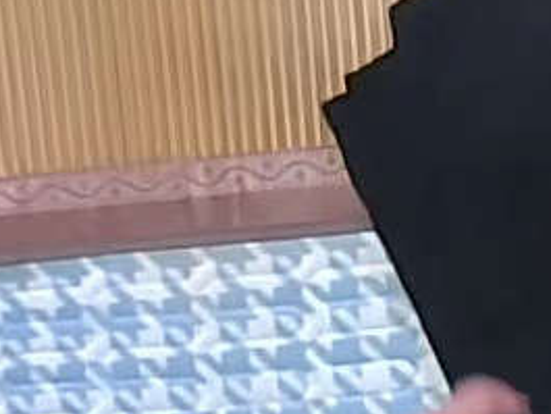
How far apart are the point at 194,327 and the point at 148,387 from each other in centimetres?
5.0

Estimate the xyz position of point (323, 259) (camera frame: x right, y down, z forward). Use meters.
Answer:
(0.030, 0.032, 0.715)

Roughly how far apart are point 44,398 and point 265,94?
239 mm

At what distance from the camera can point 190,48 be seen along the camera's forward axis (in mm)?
734

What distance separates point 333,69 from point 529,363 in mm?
213

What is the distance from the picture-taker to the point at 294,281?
720 mm

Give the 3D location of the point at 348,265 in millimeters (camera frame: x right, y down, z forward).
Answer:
(45, 36, 712)

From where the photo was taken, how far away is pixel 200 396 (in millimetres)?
738

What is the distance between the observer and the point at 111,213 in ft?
2.429

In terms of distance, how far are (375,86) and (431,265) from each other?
0.110 metres

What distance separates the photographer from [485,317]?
663 mm

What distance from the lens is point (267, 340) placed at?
727 millimetres

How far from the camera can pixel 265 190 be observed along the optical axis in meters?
0.713

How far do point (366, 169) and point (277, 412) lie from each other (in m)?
0.165

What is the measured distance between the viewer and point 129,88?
74.8 cm

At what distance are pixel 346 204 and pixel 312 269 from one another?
0.150 ft

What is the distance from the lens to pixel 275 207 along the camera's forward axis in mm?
714

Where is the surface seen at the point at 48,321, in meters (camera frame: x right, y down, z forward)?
(-0.140, 0.072, 0.756)
